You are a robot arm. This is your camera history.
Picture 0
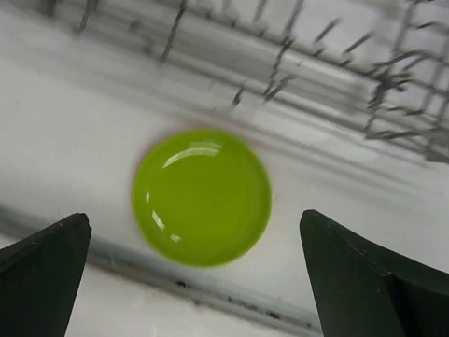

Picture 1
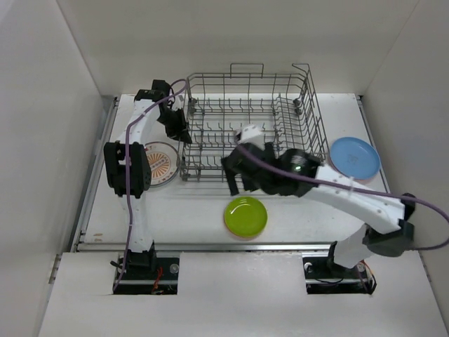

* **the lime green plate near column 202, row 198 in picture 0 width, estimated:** 157 millimeters.
